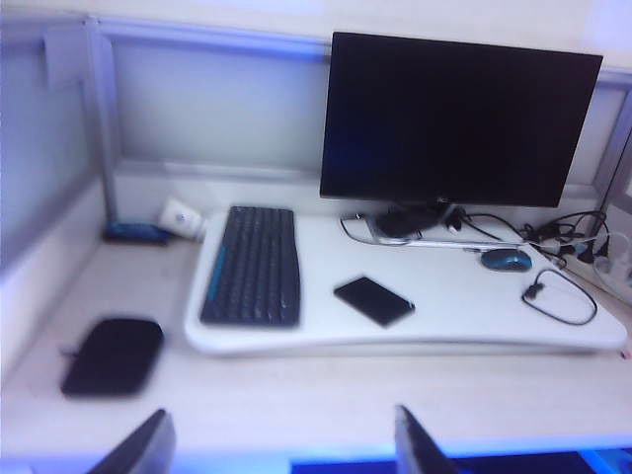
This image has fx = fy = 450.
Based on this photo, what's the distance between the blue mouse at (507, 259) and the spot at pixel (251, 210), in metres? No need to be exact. 0.54 metres
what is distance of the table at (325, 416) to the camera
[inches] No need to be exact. 24 inches
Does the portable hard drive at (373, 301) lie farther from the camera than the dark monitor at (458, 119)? nope
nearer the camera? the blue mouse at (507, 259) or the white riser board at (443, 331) the white riser board
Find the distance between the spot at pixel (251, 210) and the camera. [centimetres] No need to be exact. 99 centimetres
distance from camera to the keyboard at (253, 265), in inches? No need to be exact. 31 inches
